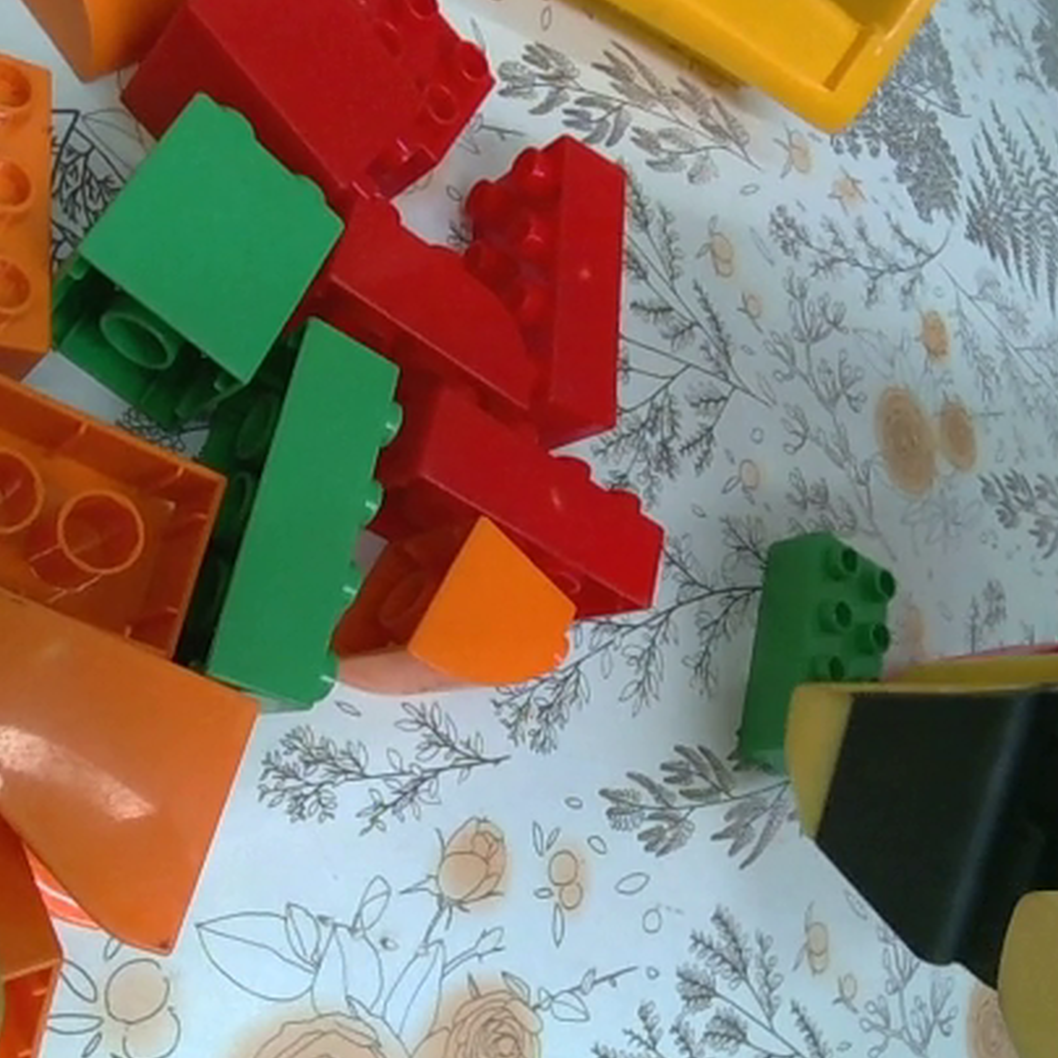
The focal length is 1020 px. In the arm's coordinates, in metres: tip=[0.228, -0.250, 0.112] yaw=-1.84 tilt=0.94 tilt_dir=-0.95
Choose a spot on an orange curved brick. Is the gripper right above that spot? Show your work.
Orange curved brick: at (95, 743)
Going straight down, the gripper lands at: (194, 901)
Offset right in the image ~ -0.016 m
Offset up in the image ~ 0.021 m
Image right, in the arm's axes = (cos(yaw), sin(yaw)) = (cos(-1.84), sin(-1.84)) = (-0.266, -0.964)
Image up, in the arm's axes = (-sin(yaw), cos(yaw)) = (0.964, -0.266)
Move = offset right * image right + offset up * image up = -0.016 * (-0.266, -0.964) + 0.021 * (0.964, -0.266) = (0.025, 0.010) m
New position = tip + move = (0.228, -0.250) + (0.025, 0.010) = (0.253, -0.240) m
Length of the move = sqrt(0.025**2 + 0.010**2) = 0.027 m
Lined up (within 0.02 m)? 0.027 >= 0.02, so no
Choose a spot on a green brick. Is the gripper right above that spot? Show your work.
Green brick: at (821, 630)
Going straight down, the gripper lands at: (194, 901)
Offset right in the image ~ 0.180 m
Offset up in the image ~ 0.058 m
Image right, in the arm's axes = (cos(yaw), sin(yaw)) = (cos(-1.84), sin(-1.84)) = (-0.266, -0.964)
Image up, in the arm's axes = (-sin(yaw), cos(yaw)) = (0.964, -0.266)
Move = offset right * image right + offset up * image up = 0.180 * (-0.266, -0.964) + 0.058 * (0.964, -0.266) = (0.008, -0.189) m
New position = tip + move = (0.228, -0.250) + (0.008, -0.189) = (0.236, -0.439) m
Length of the move = sqrt(0.008**2 + (-0.189)**2) = 0.189 m
Lined up (within 0.02 m)? 0.189 >= 0.02, so no
